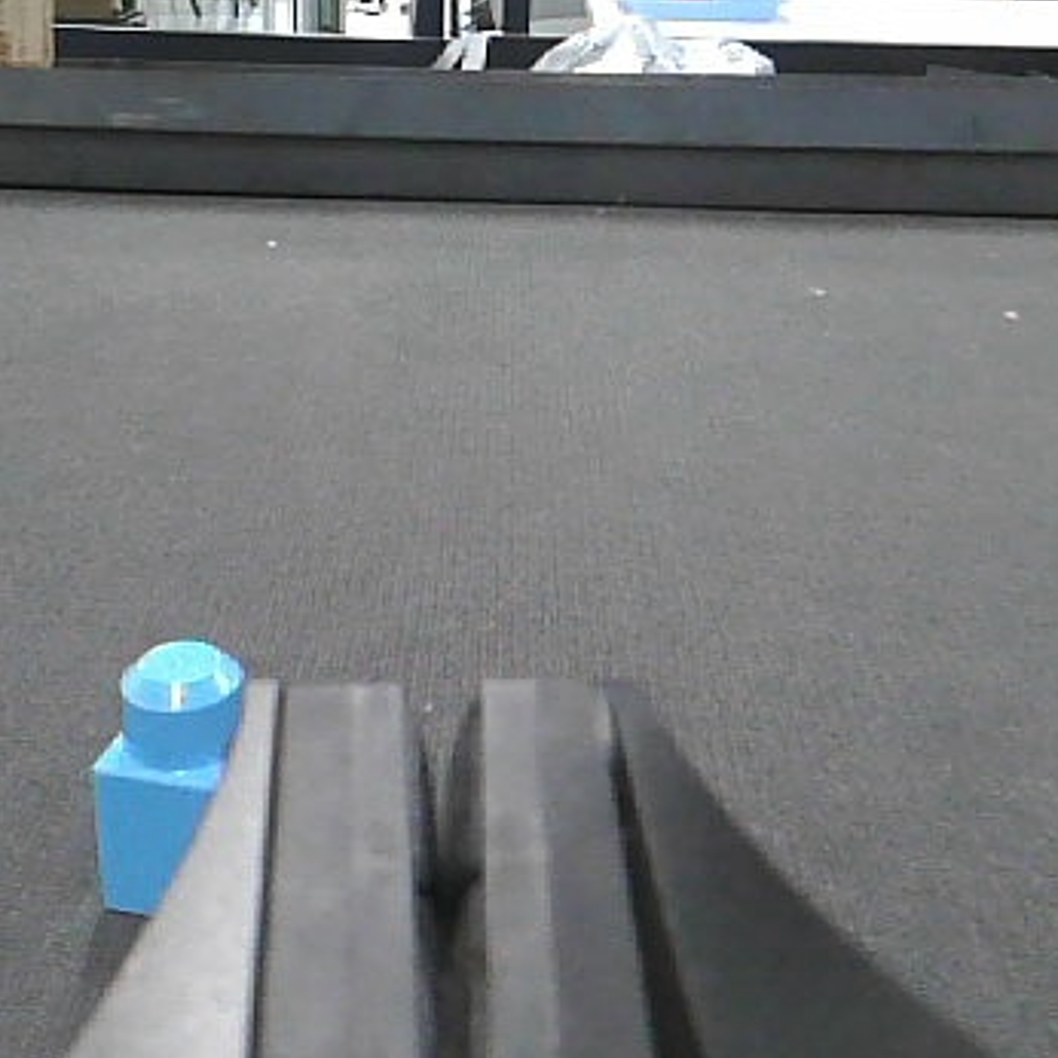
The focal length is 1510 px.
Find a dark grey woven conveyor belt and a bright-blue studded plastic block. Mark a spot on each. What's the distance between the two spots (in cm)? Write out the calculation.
Dark grey woven conveyor belt: at (839, 469), depth ≈ 57.0 cm
Bright-blue studded plastic block: at (166, 775), depth ≈ 32.5 cm
Difference across the image ≈ 21.5 cm
Depth difference = 57.0 − 32.5 = 24.5 cm
Straight-line distance = √(difference across the image² + depth difference²) = √(21.5² + 24.5²) = 32.6 cm
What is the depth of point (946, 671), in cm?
43.7
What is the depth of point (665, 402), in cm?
63.4
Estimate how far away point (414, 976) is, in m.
0.081
